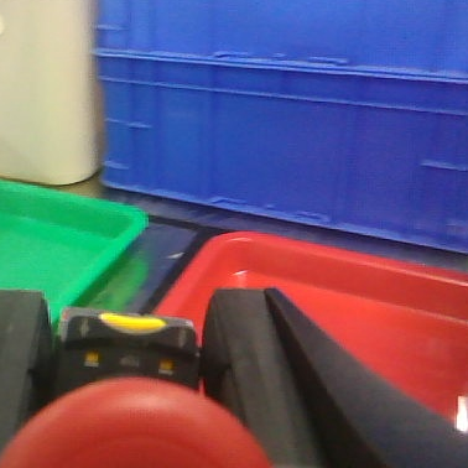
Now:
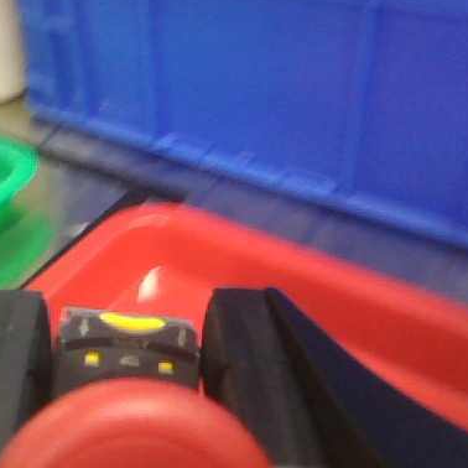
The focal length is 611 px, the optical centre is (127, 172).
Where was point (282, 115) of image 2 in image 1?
[301, 174]
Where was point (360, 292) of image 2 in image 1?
[376, 261]
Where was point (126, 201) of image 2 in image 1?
[204, 235]
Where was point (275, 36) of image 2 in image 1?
[296, 126]
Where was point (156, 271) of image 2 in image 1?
[246, 269]
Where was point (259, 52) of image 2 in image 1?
[285, 136]
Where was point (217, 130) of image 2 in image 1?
[255, 187]
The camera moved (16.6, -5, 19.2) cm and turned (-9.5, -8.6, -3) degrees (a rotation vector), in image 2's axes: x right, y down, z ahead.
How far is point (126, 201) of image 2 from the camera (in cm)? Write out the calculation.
Same point in image 1: (204, 235)
Lens distortion: small
Without the rotation = (204, 235) rotated by (9.5, 8.6, 3) degrees = (299, 140)
Shift in x = 299 - 126 = 173 px
Pixels from centre = 299 - 127 = 172 px
Depth = (focal length × move right - pixels from centre × move ahead) / shift = (611 × 16.6 - 172 × 19.2) / 173 = (10142.6 - 3302.4) / 173 = 6840.2 / 173 = 39.5 cm
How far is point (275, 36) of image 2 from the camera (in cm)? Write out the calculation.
Same point in image 1: (296, 126)
Lens distortion: small
Without the rotation = (296, 126) rotated by (9.5, 8.6, 3) degrees = (411, 28)
Shift in x = 411 - 275 = 136 px
Pixels from centre = 411 - 127 = 284 px
Depth = (focal length × move right - pixels from centre × move ahead) / shift = (611 × 16.6 - 284 × 19.2) / 136 = (10142.6 - 5452.8) / 136 = 4689.8 / 136 = 34.5 cm
